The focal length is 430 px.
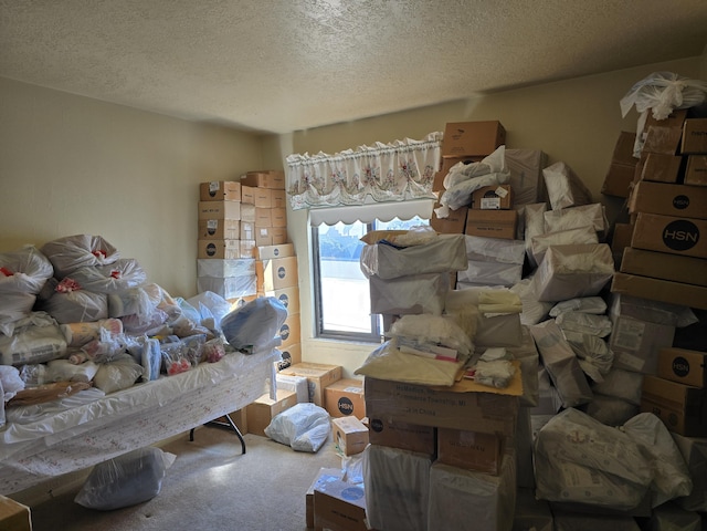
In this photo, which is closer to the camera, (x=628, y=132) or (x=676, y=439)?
(x=676, y=439)

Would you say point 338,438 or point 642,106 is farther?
point 338,438

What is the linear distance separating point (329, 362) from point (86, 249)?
7.33 feet

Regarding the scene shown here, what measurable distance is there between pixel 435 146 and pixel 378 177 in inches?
20.9

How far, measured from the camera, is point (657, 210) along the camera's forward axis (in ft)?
6.97

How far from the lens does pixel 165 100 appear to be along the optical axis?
9.82 feet

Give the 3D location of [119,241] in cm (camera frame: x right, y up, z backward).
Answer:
(-168, 17, -306)

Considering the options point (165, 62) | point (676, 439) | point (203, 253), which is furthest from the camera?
point (203, 253)

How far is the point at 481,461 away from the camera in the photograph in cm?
161

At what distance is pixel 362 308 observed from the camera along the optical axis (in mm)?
3975

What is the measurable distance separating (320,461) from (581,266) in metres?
2.09

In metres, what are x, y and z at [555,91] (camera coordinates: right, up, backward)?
(1.39, 1.20, -2.93)

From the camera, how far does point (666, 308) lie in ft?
7.11

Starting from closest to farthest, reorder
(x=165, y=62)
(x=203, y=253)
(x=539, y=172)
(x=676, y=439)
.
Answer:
1. (x=676, y=439)
2. (x=165, y=62)
3. (x=539, y=172)
4. (x=203, y=253)

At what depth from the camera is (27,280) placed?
7.20ft

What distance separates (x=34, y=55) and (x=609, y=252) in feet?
10.4

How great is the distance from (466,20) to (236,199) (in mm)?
2274

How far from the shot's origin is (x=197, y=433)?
338 cm

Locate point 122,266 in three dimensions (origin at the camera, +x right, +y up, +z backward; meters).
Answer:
(-1.45, 0.00, -2.68)

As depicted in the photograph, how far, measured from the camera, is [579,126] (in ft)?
9.46

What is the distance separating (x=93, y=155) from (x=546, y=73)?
10.0ft

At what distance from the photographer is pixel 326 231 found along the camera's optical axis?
160 inches

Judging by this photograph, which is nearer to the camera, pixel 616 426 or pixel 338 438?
pixel 616 426
